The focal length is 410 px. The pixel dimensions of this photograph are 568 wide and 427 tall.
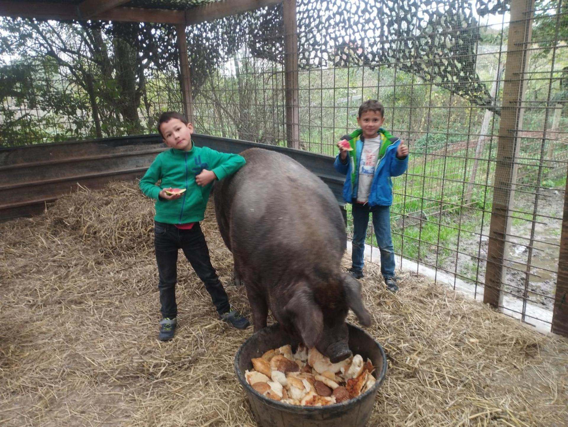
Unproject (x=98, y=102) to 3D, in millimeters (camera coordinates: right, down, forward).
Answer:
(-3070, -1838, 6801)

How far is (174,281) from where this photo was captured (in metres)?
3.51

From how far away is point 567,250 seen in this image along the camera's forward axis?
3164 mm

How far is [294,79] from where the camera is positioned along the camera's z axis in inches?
204

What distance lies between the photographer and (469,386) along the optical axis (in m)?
2.80

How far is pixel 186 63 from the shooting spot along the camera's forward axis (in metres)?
6.98

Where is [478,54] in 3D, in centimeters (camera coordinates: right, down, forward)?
(165, -136, 349)

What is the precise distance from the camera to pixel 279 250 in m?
2.67

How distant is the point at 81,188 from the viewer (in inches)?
257

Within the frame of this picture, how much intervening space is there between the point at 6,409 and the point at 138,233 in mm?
2718

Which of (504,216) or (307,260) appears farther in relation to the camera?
(504,216)

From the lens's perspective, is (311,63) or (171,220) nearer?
(171,220)

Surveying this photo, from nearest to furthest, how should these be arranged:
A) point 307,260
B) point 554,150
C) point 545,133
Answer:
point 307,260 < point 545,133 < point 554,150

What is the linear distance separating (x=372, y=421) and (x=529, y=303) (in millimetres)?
2527

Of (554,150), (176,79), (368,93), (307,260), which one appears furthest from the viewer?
(176,79)

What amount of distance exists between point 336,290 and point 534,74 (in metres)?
2.88

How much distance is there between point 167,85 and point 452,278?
5569mm

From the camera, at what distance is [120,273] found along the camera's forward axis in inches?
183

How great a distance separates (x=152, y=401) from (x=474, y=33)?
3.86m

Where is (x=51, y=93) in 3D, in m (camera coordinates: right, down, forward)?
(-3.59, -1.86, 6.34)

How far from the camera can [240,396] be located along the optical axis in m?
2.73

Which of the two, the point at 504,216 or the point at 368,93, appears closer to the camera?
the point at 504,216

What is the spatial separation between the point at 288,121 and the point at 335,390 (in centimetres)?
372
